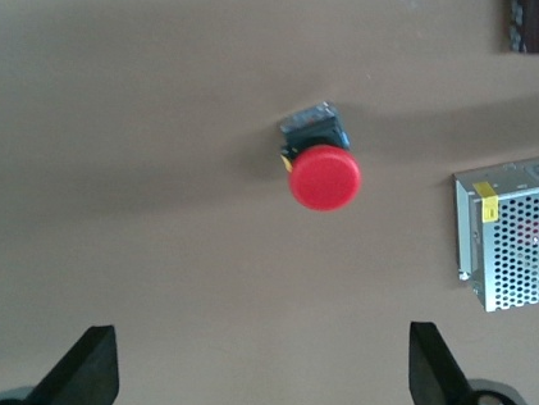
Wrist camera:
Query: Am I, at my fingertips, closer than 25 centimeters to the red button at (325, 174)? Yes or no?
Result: Yes
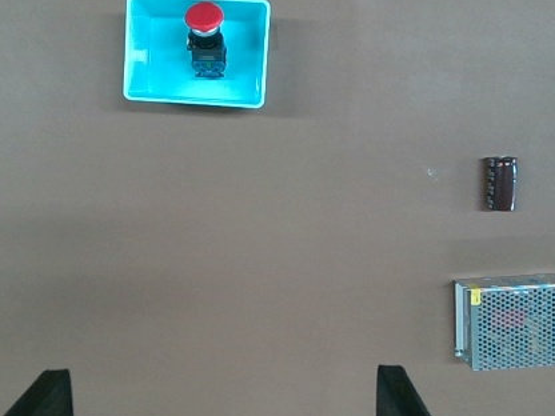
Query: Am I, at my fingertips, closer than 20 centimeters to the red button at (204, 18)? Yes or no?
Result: No
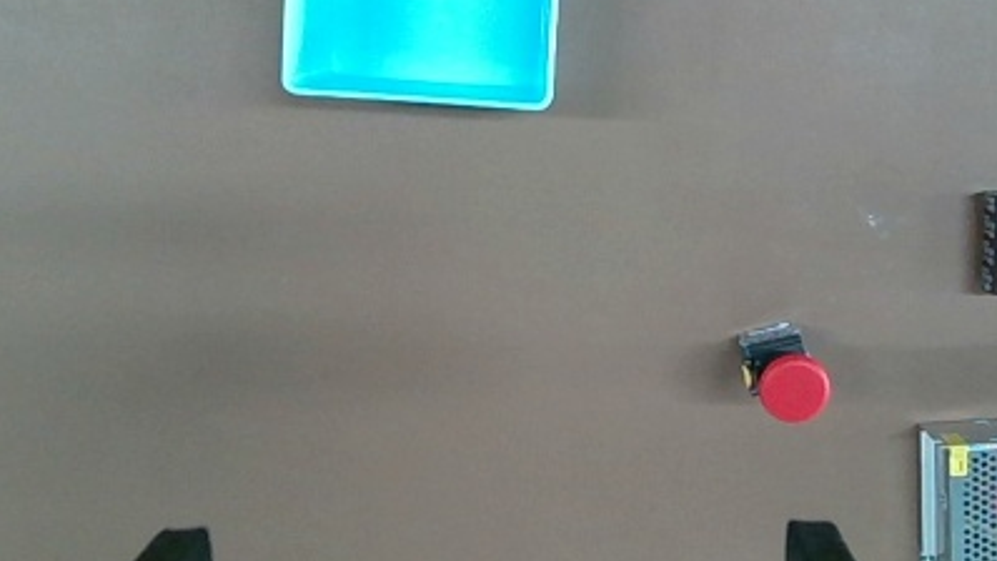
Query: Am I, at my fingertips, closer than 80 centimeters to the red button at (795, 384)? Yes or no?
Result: Yes
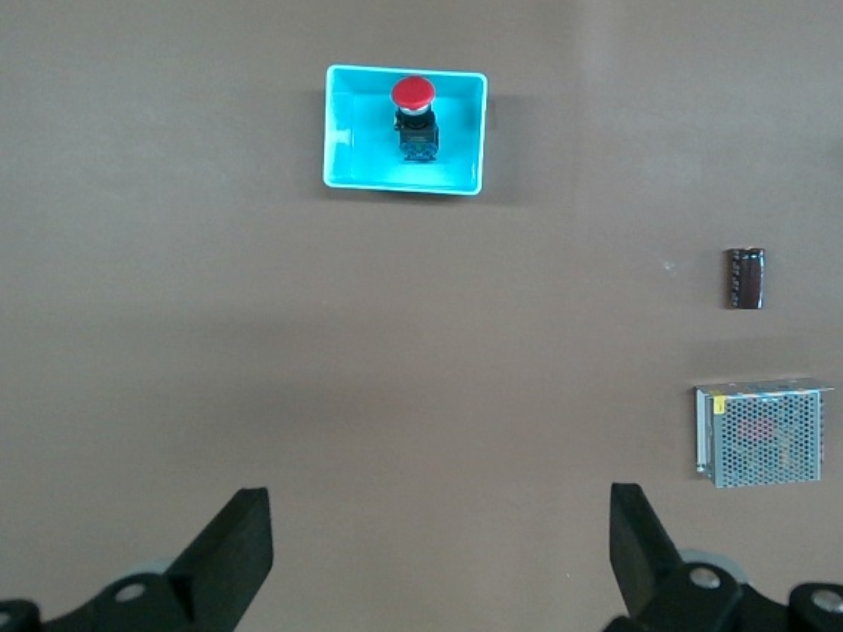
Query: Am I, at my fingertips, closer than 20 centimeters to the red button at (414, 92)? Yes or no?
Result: No
